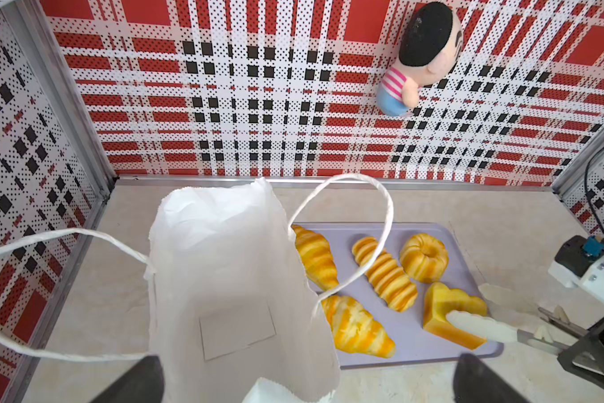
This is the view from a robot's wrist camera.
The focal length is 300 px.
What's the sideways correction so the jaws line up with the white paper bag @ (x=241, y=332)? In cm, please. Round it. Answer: left 10 centimetres
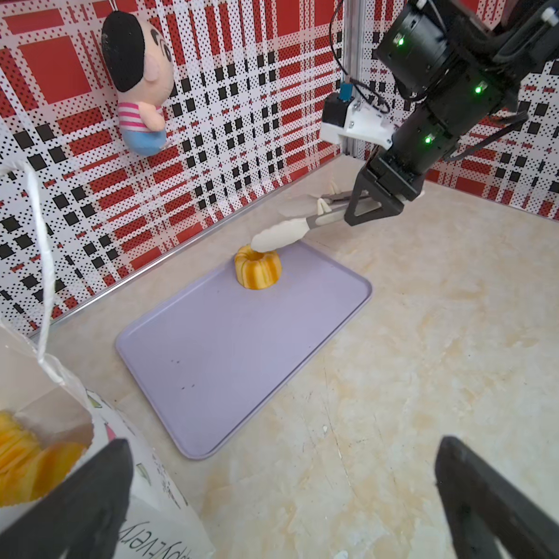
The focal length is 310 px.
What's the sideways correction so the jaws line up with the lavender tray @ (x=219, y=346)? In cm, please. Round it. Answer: left 10 centimetres
